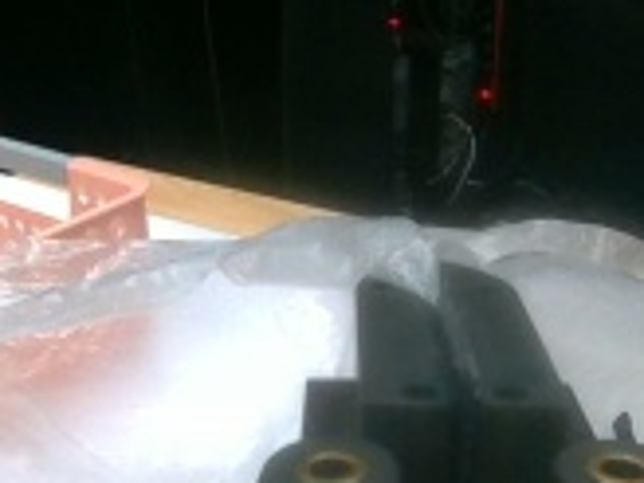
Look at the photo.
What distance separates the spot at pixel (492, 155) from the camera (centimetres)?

210.5 centimetres

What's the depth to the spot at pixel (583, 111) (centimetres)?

194.5 centimetres

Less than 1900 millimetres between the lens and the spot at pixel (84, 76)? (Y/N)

Y

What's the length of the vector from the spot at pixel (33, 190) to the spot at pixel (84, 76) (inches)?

39.3 inches

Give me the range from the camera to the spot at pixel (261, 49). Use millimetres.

1430 millimetres

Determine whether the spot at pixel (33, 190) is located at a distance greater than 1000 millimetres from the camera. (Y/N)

N

